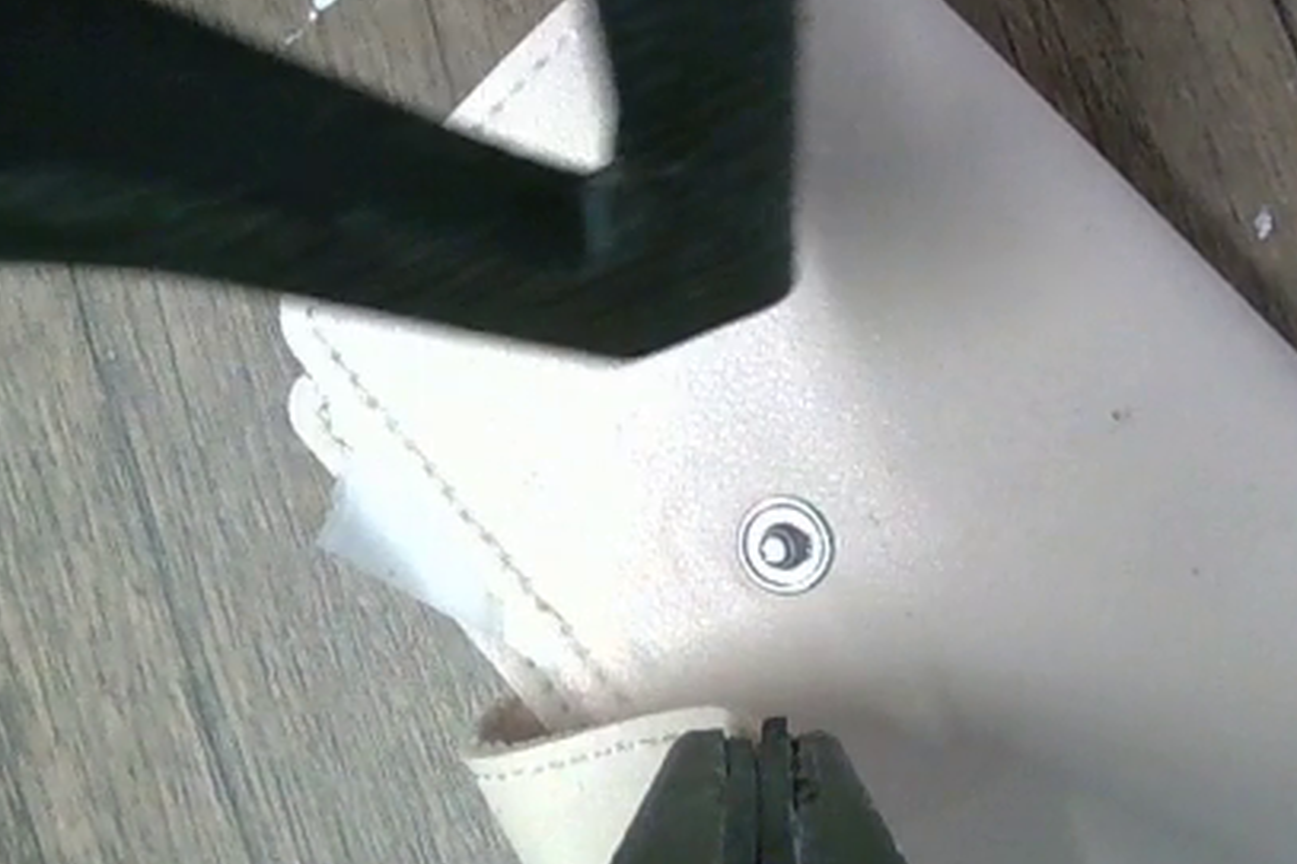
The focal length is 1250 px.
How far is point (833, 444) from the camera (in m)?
0.10
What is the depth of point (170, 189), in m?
0.06
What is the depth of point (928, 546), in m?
0.10
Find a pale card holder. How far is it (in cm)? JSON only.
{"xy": [1155, 645], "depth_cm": 10.1}
